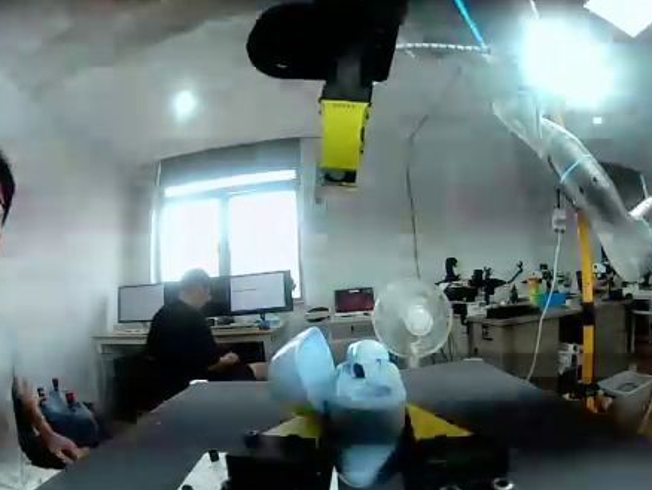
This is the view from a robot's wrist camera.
the case @ [347, 387] observed depth ... 0.10 m
dist the case @ [347, 387] to the spot at [274, 274] ... 2.47 m
the spot at [456, 170] depth ... 2.87 m
distance from camera to the spot at [365, 240] ... 2.84 m
point-to-point distance the spot at [365, 240]–the spot at [288, 237] ... 0.73 m
estimated depth of the spot at [378, 115] ... 2.72 m
